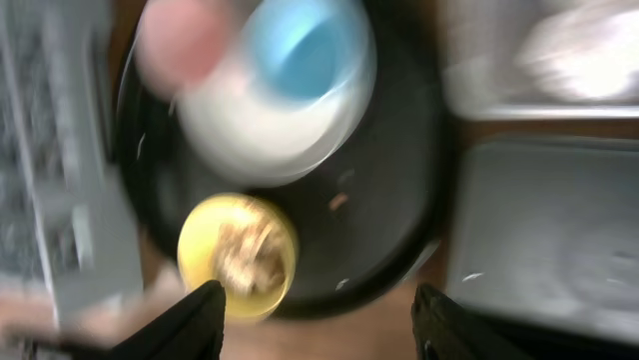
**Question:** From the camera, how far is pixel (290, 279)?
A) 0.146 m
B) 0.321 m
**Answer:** B

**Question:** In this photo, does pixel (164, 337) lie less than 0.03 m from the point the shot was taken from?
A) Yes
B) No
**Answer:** B

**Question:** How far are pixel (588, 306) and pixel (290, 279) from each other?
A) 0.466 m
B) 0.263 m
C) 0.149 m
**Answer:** B

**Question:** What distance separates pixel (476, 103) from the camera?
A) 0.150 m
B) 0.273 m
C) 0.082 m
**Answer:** B

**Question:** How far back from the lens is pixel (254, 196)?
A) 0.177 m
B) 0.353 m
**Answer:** B

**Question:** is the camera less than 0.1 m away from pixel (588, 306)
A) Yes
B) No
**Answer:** B

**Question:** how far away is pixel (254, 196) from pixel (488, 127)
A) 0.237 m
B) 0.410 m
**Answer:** A

